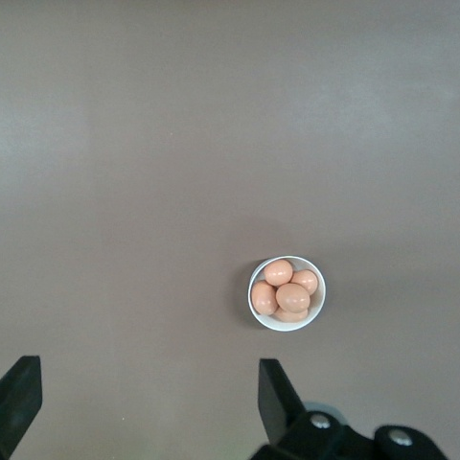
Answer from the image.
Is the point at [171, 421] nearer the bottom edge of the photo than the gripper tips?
yes
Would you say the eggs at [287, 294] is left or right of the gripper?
right
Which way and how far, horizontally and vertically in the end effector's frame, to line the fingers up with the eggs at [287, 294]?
7.0 in to the right and 3.1 in down
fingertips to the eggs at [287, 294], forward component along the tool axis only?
14.8 in
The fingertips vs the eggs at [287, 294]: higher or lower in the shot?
lower
